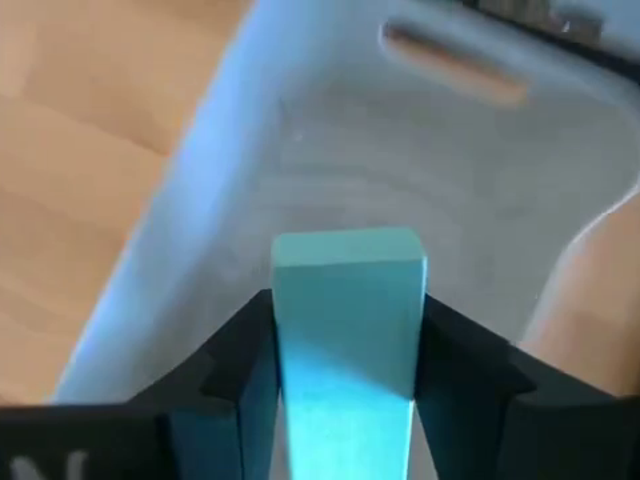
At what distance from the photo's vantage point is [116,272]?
0.547 ft

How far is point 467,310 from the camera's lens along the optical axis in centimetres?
18.5

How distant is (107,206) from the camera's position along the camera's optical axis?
0.565ft

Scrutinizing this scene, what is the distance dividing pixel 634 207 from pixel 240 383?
205mm

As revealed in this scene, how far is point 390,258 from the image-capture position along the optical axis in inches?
3.13

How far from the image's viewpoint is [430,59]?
7.71 inches

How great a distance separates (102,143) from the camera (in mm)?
176

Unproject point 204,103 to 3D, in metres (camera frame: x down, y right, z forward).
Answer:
(-0.057, -0.048, 0.177)

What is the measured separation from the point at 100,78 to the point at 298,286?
15.5 cm

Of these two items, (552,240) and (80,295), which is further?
(552,240)

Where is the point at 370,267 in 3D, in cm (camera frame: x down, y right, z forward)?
(0.5, 0.9, 7.9)

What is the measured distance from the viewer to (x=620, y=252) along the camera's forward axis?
19.5 cm

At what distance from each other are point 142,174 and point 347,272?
126 millimetres

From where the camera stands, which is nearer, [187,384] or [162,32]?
[187,384]

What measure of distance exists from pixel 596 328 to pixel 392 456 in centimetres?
13.7

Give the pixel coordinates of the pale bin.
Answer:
(503, 227)

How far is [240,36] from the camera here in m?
0.178

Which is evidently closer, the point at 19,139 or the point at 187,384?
the point at 187,384

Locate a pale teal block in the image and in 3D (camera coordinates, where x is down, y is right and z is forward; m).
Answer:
(350,268), at (0.005, 0.005, 0.079)
